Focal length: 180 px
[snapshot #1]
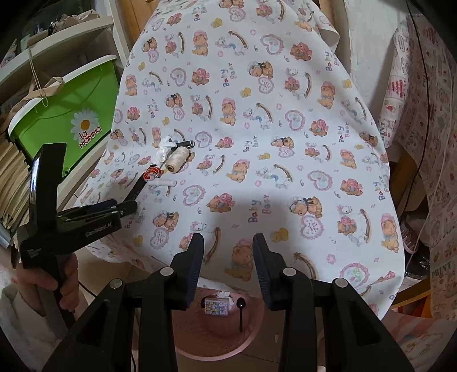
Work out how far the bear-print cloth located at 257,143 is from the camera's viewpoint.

11.1 in

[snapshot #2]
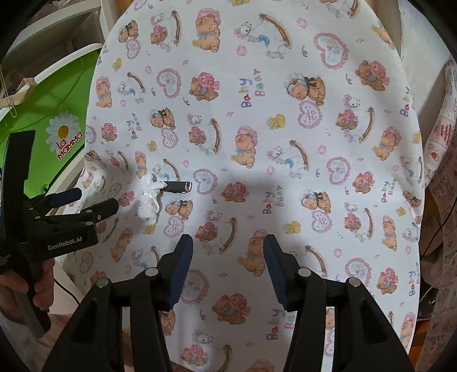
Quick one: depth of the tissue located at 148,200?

8.3 in

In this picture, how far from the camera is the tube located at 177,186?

8.6 in

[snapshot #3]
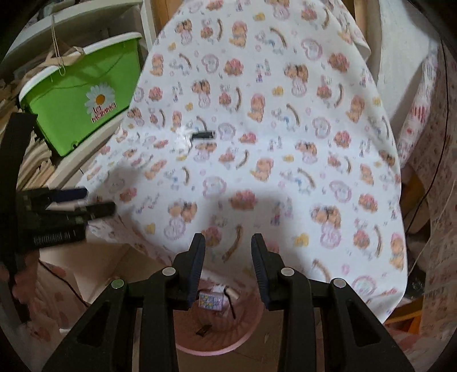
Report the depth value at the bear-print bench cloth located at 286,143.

10.7 in

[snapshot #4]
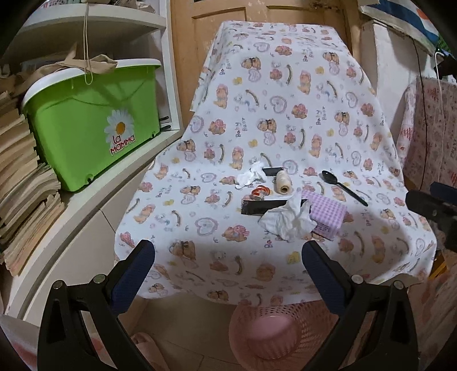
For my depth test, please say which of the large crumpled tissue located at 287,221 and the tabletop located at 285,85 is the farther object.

the tabletop

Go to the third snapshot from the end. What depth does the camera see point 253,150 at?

7.3 in

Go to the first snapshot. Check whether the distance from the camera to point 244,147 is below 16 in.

yes

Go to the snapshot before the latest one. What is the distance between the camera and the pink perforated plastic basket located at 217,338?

13.9 in

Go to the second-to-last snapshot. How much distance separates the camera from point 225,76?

9.6 in

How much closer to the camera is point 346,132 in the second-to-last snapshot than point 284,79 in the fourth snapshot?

1.5 in

